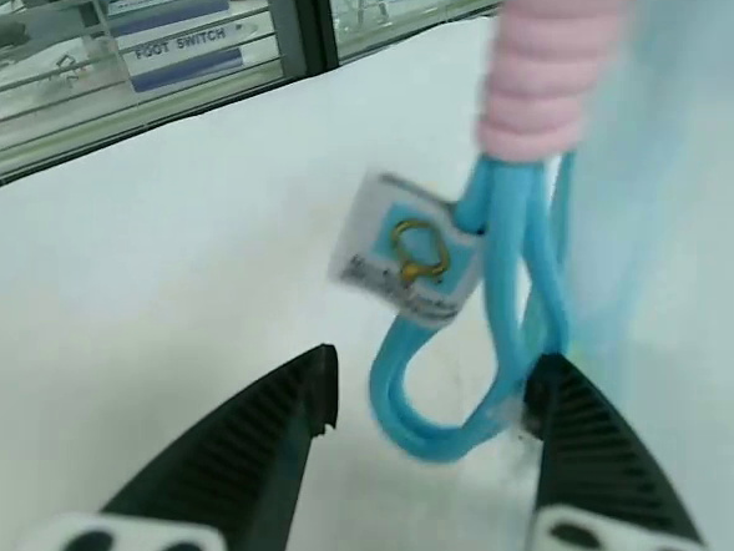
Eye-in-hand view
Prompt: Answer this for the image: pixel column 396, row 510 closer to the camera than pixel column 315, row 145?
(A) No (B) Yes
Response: (B) Yes

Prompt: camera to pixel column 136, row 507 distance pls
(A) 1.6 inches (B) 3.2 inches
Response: (B) 3.2 inches

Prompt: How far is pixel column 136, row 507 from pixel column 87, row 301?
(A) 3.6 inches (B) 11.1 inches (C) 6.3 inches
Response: (B) 11.1 inches

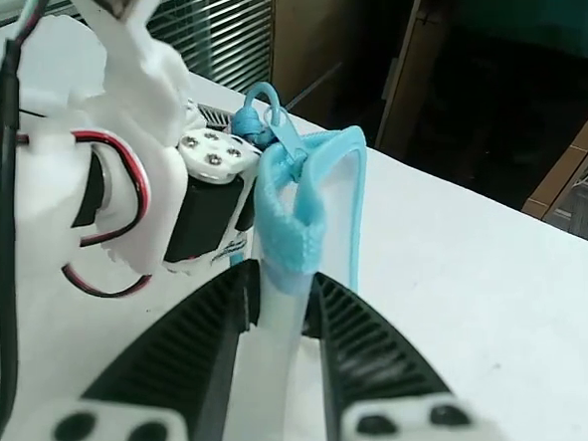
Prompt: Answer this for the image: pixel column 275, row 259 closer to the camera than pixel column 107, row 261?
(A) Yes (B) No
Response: (A) Yes

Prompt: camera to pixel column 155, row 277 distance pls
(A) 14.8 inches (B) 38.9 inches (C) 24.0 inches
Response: (A) 14.8 inches

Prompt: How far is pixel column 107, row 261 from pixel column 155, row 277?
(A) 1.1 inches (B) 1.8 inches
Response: (B) 1.8 inches

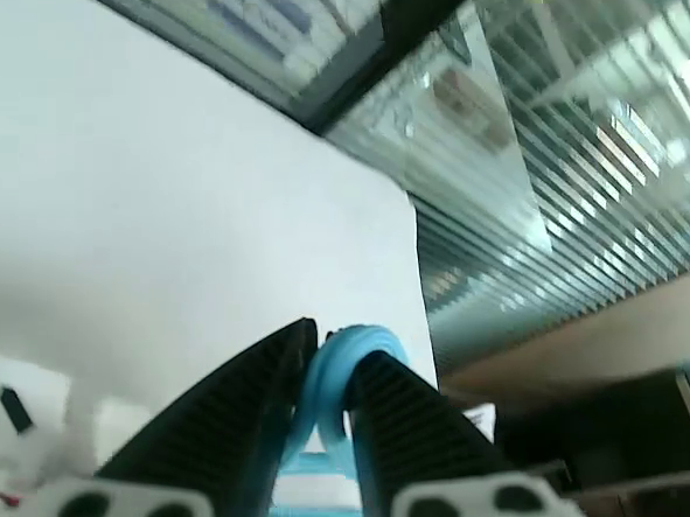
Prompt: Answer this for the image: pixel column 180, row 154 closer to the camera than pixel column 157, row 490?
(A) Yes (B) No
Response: (B) No

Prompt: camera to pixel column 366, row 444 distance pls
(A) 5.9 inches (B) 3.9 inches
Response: (B) 3.9 inches

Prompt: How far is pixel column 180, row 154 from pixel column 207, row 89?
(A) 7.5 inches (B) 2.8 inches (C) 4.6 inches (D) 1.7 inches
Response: (C) 4.6 inches

